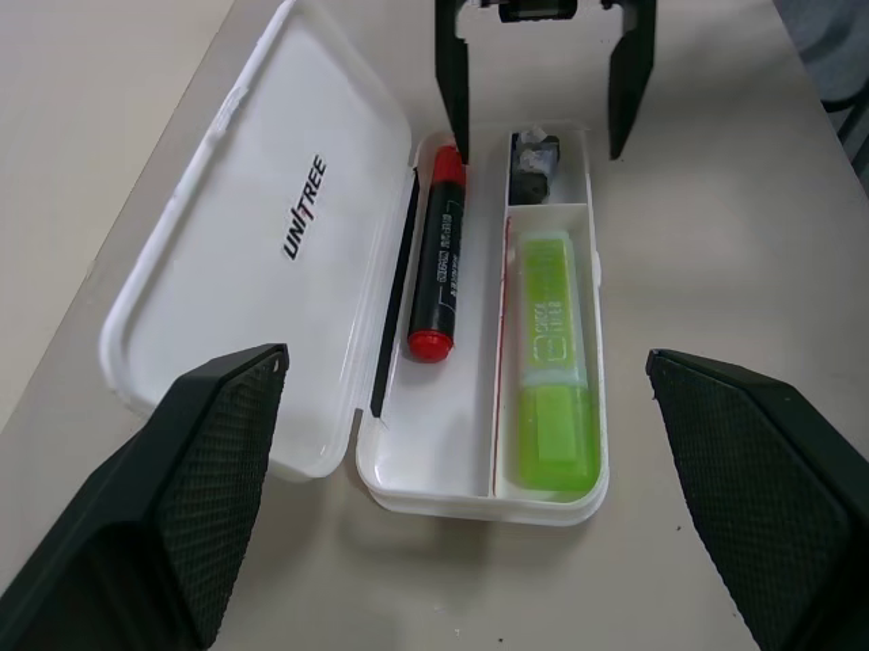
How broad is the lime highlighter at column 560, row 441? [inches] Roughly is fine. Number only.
1
